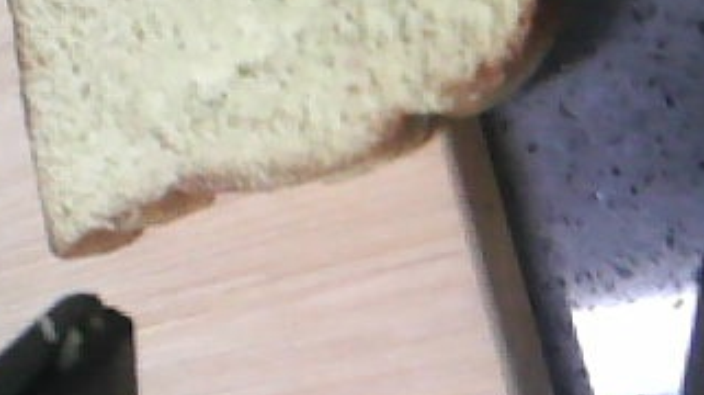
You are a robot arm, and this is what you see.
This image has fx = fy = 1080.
Question for the scene: gripper goes 20 centimetres ahead in its facing direction — is the cutting board at x=336, y=330 still beyond it? Yes or no?
Answer: no
Does the cutting board at x=336, y=330 appear on the left or right relative to the tool tip?
Answer: left
